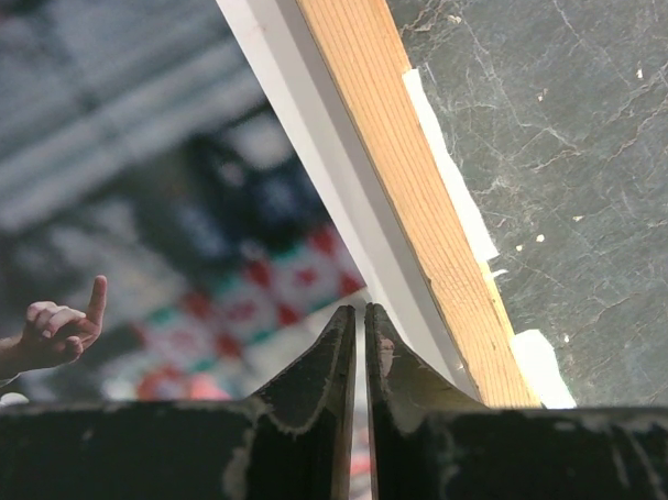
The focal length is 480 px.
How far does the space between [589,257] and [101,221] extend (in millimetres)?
148

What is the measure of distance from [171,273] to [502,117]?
10.3 centimetres

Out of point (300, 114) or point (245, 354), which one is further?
point (245, 354)

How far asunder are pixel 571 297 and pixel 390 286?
6.8cm

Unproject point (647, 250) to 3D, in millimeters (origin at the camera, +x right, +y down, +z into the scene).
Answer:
(107, 0, 154)

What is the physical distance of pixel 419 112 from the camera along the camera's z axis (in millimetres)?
129

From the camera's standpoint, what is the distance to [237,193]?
127 mm

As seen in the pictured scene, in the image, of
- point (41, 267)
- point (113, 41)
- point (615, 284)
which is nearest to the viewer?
point (113, 41)

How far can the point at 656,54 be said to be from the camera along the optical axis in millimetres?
130

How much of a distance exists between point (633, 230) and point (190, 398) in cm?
15.6

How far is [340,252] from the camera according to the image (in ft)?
0.449

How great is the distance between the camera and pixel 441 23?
122mm

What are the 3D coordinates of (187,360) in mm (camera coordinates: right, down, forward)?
(-44, 34, 146)

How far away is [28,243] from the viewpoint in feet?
0.418

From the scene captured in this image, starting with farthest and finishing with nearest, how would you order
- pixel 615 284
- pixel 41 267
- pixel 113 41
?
pixel 615 284 > pixel 41 267 > pixel 113 41

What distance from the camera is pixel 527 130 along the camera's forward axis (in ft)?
0.442

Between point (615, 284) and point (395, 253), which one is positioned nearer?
point (395, 253)

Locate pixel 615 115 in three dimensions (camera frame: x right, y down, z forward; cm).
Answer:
(8.4, -4.0, 13.5)

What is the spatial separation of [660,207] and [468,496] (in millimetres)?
158

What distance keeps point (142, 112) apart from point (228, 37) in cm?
2.7

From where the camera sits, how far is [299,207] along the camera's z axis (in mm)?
130

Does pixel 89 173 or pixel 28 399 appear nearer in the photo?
pixel 89 173

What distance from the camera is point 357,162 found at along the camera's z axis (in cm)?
12.6
